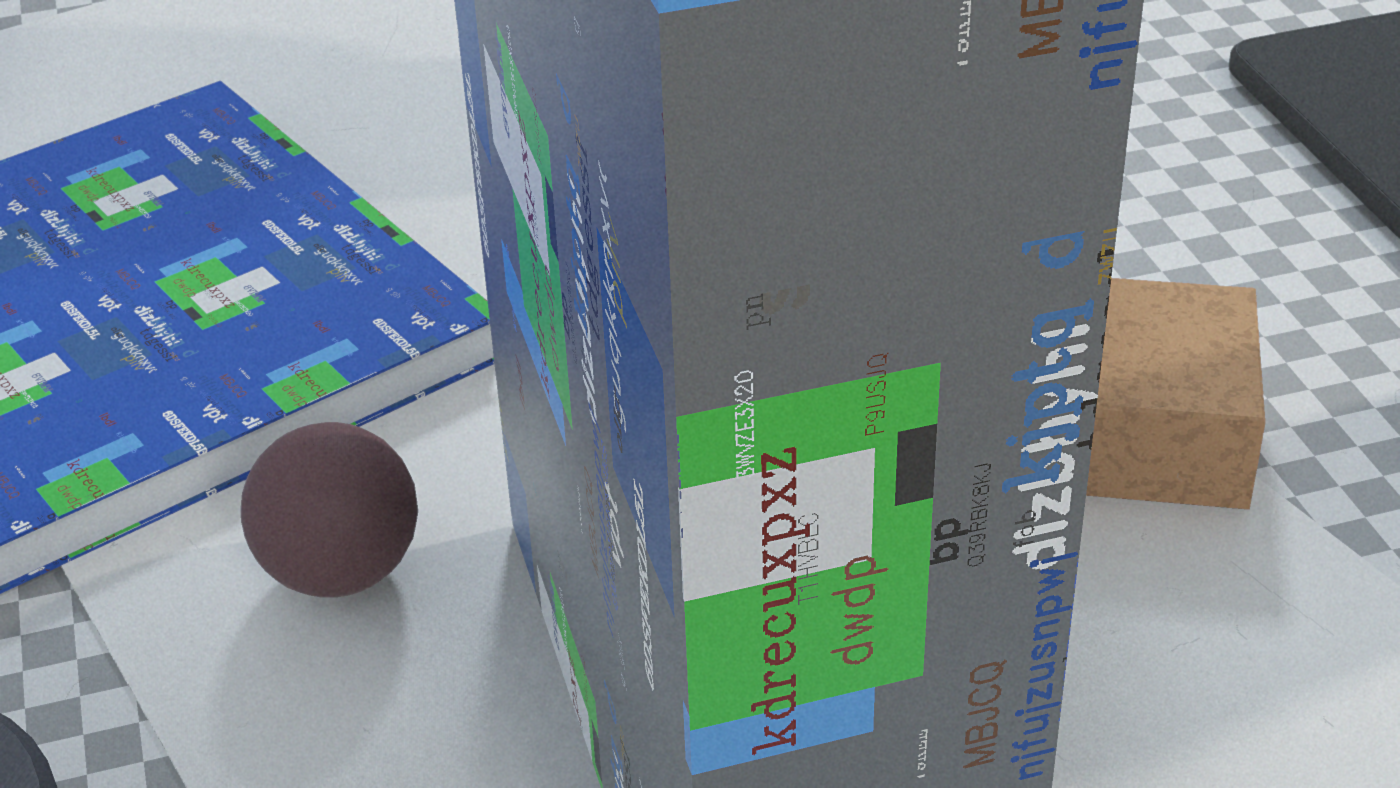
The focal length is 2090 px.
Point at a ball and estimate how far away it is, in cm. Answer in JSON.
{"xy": [329, 509], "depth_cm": 45.7}
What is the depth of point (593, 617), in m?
0.394
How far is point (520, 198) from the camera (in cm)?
37.8
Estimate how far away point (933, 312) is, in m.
0.280
